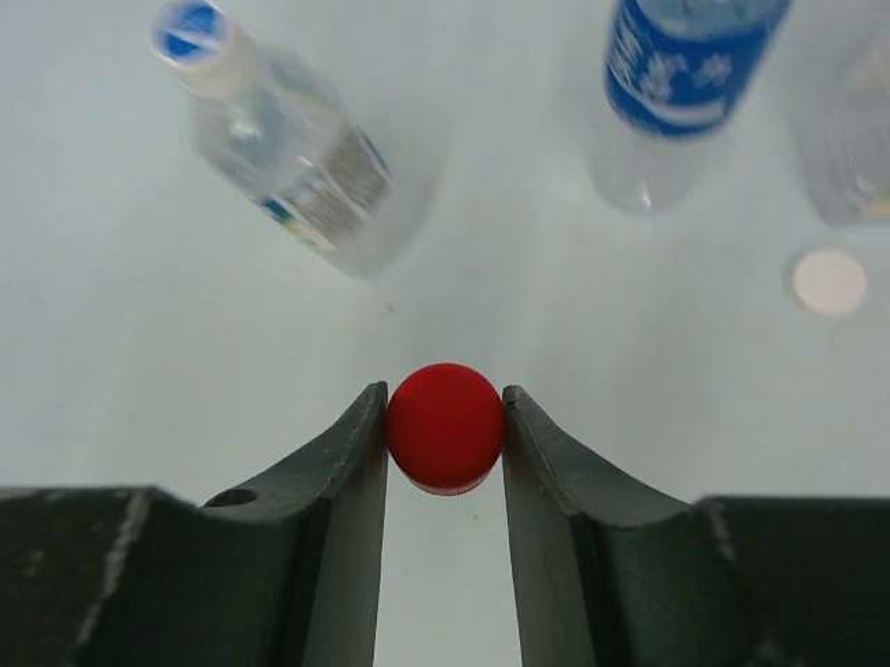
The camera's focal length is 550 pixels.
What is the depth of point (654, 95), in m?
0.23
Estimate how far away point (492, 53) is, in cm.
38.8
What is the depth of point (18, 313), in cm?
41.7
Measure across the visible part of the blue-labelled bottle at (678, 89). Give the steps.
Actual size ≈ 6.1 cm
Edge pixels: (606, 52), (731, 117)
Size in pixels = √((731 − 606)² + (117 − 52)²) = 141 px
